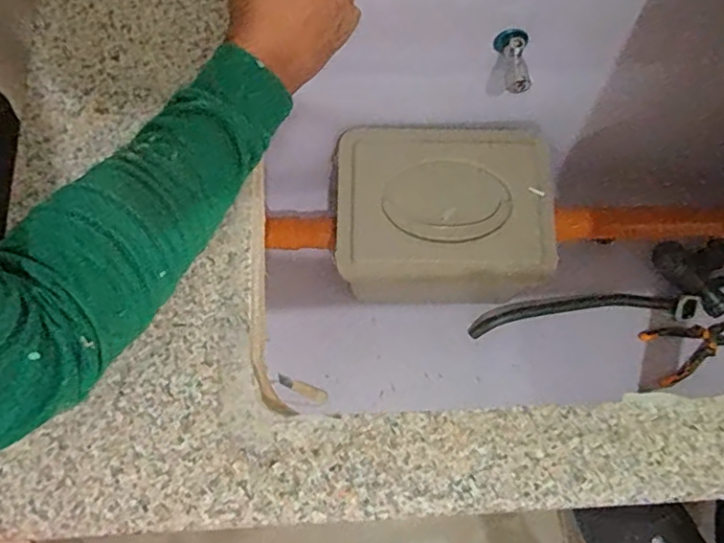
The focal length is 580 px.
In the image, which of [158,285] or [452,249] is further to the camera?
[452,249]

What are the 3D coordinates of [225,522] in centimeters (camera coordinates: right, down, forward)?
(-8.7, 16.0, 36.8)

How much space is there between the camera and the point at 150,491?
373 mm

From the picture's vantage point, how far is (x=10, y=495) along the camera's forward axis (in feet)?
1.224

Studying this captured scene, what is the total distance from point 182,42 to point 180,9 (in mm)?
33

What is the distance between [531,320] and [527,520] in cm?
41.2

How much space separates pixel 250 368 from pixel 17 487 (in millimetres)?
162

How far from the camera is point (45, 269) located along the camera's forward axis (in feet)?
1.078

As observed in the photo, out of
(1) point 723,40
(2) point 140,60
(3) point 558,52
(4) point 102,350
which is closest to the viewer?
(4) point 102,350

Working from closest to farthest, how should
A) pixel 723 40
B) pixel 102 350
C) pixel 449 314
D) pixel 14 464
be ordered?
pixel 102 350 < pixel 14 464 < pixel 723 40 < pixel 449 314

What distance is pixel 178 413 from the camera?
1.270ft

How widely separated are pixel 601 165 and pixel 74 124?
0.804 metres

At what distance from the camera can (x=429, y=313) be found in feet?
3.740

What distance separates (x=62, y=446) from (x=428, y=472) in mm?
239

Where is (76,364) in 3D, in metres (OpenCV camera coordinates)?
(-0.157, 0.051, 0.321)

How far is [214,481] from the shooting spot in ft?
1.227

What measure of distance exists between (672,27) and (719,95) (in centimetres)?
12.1

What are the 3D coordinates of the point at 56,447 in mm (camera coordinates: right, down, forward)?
(-199, 115, 382)

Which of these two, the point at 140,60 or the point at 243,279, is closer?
the point at 243,279

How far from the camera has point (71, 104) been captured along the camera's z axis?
1.499ft

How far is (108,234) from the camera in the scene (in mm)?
344

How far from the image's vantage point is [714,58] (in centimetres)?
72.6

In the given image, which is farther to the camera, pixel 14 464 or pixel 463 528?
pixel 463 528
